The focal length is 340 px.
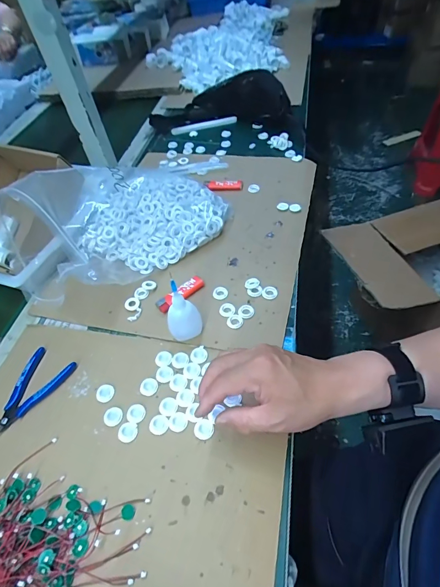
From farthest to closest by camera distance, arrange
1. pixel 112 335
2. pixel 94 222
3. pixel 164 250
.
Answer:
pixel 94 222, pixel 164 250, pixel 112 335

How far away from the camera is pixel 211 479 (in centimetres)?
37.8

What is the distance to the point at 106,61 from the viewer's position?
4.102ft

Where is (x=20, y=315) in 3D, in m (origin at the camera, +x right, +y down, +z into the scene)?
(-0.325, 0.036, 0.562)

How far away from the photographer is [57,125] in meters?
1.168

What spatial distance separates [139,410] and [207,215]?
34.3cm

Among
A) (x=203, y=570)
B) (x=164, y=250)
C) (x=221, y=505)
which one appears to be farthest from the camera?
(x=164, y=250)

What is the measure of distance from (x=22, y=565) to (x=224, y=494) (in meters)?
0.205

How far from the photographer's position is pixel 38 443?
42.0cm

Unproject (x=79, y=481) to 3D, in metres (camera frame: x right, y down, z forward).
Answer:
(-0.158, 0.212, 0.388)

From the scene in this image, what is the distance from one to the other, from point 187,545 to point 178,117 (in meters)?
0.953

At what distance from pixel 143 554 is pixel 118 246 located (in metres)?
0.455

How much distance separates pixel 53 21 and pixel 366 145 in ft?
6.398

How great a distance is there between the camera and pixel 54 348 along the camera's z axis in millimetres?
505

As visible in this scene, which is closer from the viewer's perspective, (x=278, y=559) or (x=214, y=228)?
(x=278, y=559)

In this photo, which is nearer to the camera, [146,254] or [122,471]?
[122,471]

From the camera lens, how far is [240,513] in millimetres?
354

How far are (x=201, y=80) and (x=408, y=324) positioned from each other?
1093mm

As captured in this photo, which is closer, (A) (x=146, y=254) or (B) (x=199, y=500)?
(B) (x=199, y=500)

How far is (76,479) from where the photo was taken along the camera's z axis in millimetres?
390

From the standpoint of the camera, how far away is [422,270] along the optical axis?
1192mm

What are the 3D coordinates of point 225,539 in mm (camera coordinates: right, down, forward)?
(5, 244, 341)

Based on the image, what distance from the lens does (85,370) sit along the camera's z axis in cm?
47.9
